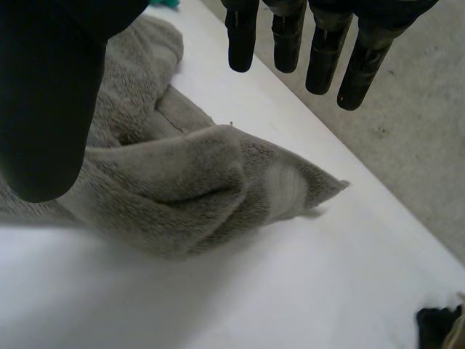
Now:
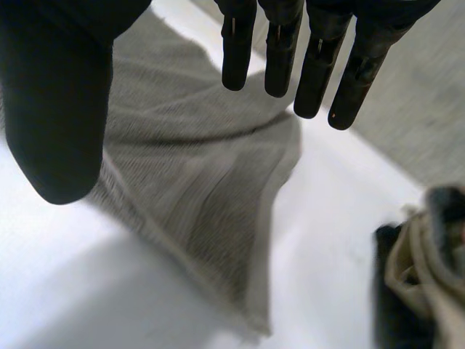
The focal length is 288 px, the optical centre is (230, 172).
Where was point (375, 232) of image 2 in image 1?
[415, 314]
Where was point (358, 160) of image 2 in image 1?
[396, 224]
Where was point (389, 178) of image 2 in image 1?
[427, 249]
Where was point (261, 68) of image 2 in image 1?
[303, 115]
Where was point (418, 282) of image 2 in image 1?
out of view
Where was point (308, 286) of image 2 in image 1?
out of view
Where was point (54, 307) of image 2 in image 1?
out of view
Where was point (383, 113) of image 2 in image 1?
[425, 178]
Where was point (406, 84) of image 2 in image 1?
[454, 153]
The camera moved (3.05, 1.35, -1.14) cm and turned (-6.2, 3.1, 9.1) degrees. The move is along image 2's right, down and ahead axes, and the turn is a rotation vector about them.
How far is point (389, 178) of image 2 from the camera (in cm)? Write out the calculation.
Match in image 1: (427, 249)
Lens distortion: small
Corrected for the turn = (427, 249) rotated by (6.2, -3.1, -9.1) degrees = (409, 185)
Parallax in x = 409 − 389 = 20 px
Pixels from centre = 409 − 230 = 179 px
Depth = (focal length × move right − pixels from centre × move ahead) / parallax = (288 × 3.05 − 179 × (-1.14)) / 20 = (878.4 − (-204.06)) / 20 = 1082.46 / 20 = 54.1 cm
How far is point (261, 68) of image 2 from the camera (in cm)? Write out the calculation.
Match in image 1: (303, 115)
Lens distortion: small
Corrected for the turn = (303, 115) rotated by (6.2, -3.1, -9.1) degrees = (276, 73)
Parallax in x = 276 − 261 = 15 px
Pixels from centre = 276 − 230 = 46 px
Depth = (focal length × move right − pixels from centre × move ahead) / parallax = (288 × 3.05 − 46 × (-1.14)) / 15 = (878.4 − (-52.44)) / 15 = 930.84 / 15 = 62.1 cm
